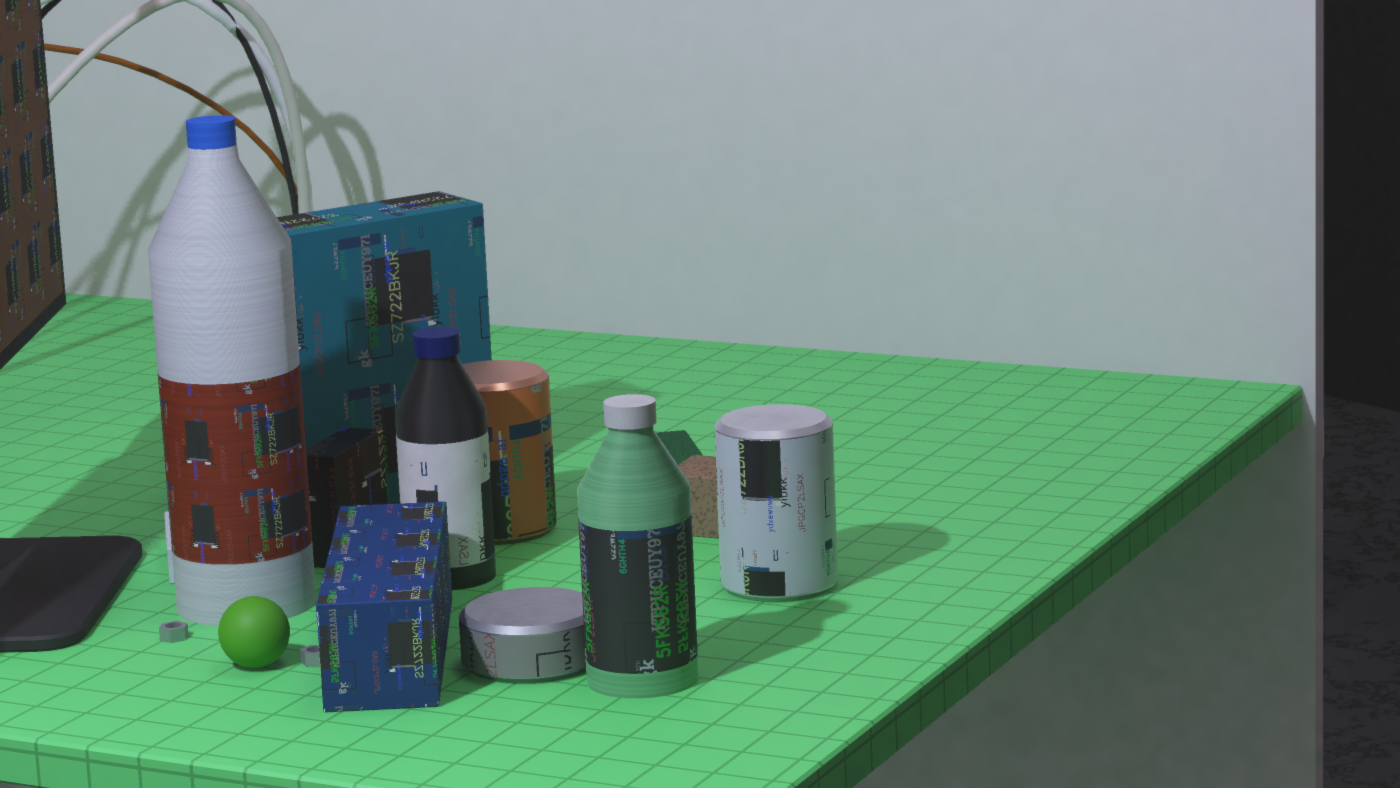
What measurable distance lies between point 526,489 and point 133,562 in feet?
0.86

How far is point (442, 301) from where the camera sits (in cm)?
247.8

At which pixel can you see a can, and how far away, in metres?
(776,502), 2.234 metres

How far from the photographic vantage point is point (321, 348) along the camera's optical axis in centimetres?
243.2

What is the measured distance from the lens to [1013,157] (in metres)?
2.78

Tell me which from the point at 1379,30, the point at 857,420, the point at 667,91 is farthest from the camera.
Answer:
the point at 1379,30

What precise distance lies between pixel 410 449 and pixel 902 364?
64.8cm

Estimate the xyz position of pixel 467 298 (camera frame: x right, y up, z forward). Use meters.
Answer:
(-0.160, 0.066, 2.489)

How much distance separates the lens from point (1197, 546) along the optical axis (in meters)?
2.79

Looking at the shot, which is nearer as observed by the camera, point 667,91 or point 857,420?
point 857,420

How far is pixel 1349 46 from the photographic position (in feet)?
19.91

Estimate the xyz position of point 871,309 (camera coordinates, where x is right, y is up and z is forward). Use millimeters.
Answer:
(136, 67, 2869)

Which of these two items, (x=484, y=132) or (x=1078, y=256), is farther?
(x=484, y=132)

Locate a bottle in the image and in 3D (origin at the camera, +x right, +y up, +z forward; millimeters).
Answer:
[448, 452], at (-158, -37, 2284)

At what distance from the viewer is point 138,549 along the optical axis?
7.856 ft

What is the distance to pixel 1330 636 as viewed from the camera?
4.99m

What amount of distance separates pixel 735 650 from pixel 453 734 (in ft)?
0.68

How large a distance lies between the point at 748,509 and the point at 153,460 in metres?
0.59

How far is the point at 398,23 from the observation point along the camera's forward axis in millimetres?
3001
